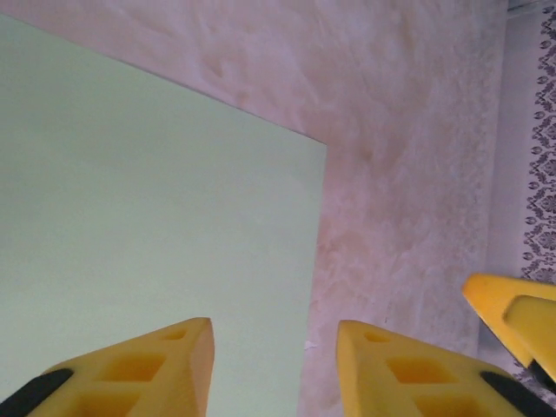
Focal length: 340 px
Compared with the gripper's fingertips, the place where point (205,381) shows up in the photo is lower.
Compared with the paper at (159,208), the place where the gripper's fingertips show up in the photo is lower.
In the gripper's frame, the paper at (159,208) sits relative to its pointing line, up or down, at 5 mm up.
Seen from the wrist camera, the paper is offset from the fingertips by 53 mm left.
